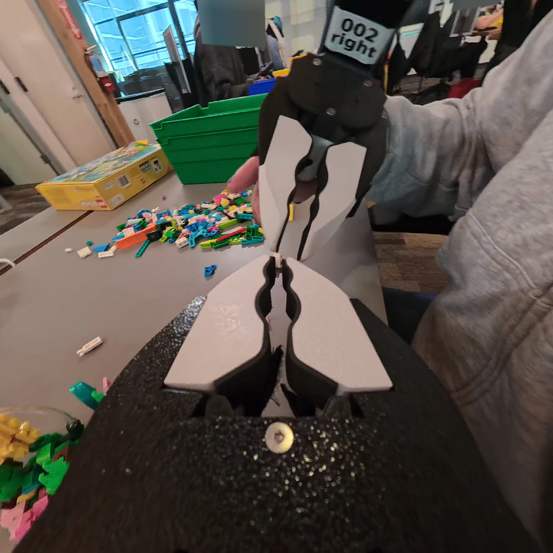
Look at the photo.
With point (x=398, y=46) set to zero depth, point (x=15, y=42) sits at forty-seven centimetres.
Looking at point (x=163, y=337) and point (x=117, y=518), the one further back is point (x=163, y=337).
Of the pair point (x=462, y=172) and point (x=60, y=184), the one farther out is point (x=60, y=184).
